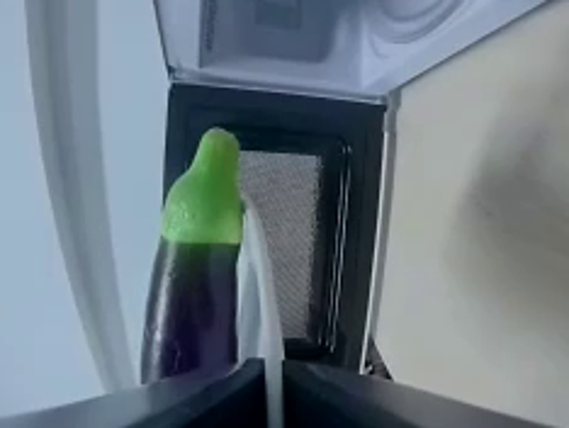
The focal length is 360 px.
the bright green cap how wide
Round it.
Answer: Around 0.02 meters across.
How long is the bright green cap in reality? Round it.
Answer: It measures roughly 0.03 meters.
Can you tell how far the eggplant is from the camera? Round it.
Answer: 0.12 meters.
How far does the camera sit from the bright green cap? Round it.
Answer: Somewhere near 0.12 meters.
